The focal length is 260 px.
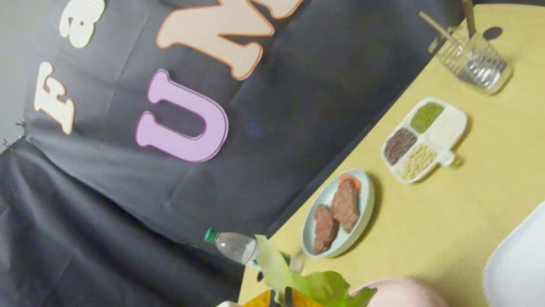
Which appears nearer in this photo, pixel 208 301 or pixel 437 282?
pixel 437 282

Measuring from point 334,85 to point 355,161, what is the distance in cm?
25.5

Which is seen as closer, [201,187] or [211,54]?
[211,54]

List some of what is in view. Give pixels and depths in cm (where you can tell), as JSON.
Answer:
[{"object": "pink plate", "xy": [419, 298], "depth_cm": 21.9}, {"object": "leafy greens", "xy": [339, 294]}]

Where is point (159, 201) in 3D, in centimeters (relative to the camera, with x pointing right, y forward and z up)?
(-45.1, 95.6, -20.4)

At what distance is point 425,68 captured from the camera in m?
0.580

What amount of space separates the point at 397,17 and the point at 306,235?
0.687 m

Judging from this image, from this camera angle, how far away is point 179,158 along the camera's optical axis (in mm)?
876

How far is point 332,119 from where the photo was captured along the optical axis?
29.78 inches

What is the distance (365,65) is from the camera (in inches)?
25.98

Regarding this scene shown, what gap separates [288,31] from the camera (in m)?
0.646

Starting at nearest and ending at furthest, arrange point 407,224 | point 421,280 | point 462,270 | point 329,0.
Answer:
1. point 462,270
2. point 421,280
3. point 407,224
4. point 329,0

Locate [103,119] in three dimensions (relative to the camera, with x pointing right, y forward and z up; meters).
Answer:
(-0.622, 0.826, 0.169)

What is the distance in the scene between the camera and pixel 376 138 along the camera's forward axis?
2.020 feet

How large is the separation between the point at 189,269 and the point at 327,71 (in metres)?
0.918

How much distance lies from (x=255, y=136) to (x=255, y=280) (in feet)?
1.657

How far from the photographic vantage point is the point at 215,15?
63.7 cm

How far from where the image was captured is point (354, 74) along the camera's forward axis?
679 mm
